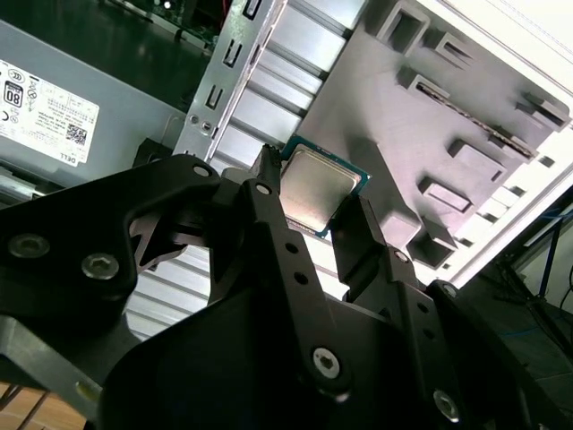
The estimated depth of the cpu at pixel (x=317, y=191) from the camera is 15.2 cm.
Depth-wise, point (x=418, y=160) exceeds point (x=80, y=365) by 30.1 cm.
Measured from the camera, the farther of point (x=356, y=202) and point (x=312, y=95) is point (x=312, y=95).
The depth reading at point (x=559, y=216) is 108.8 cm.
